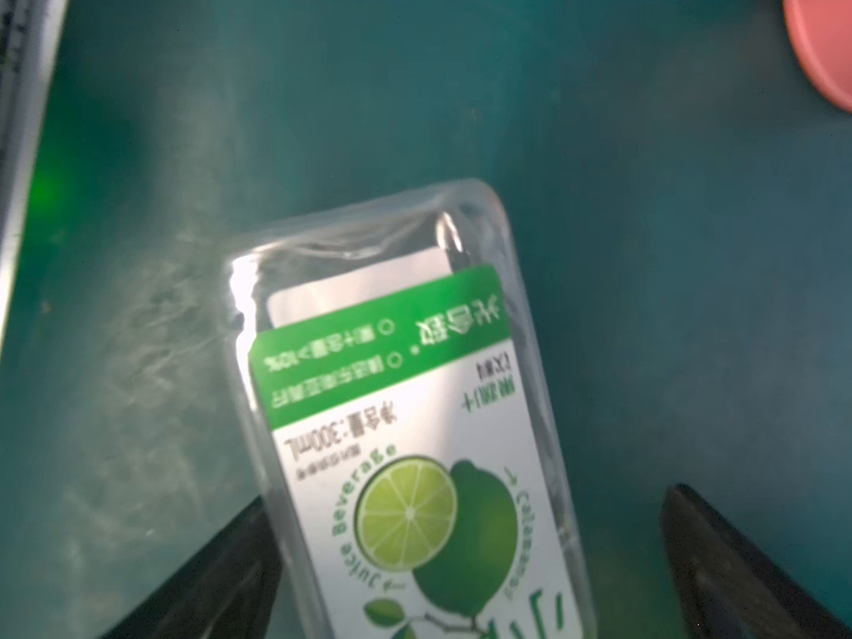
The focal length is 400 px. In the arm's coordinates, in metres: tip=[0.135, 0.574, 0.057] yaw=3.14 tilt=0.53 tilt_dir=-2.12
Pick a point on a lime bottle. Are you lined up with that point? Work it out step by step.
Lime bottle: pixel (407, 433)
Going straight down, the gripper lands at: (463, 507)
Offset right in the image: about -0.014 m
Offset up in the image: about 0.020 m
Image right, in the arm's axes = (cos(yaw), sin(yaw)) = (cos(3.14), sin(3.14)) = (-1.000, 0.002)
Image up, in the arm's axes = (-sin(yaw), cos(yaw)) = (-0.002, -1.000)
Move = offset right * image right + offset up * image up = -0.014 * (-1.000, 0.002) + 0.020 * (-0.002, -1.000) = (0.014, -0.020) m
Target = tip + move = (0.135, 0.574) + (0.014, -0.020) = (0.149, 0.554) m
Distance to move = sqrt(0.014^2 + (-0.020)^2) = 0.024 m
Lined up (within 0.02 m)? 0.024 >= 0.02, so no
